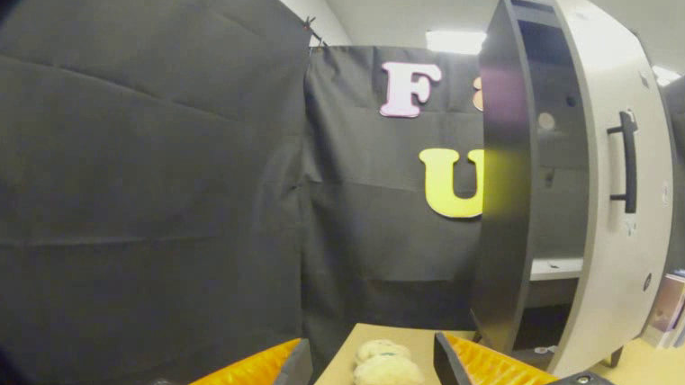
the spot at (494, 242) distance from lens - 17.2 cm
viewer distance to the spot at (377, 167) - 34.7 cm
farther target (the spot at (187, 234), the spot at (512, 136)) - the spot at (187, 234)
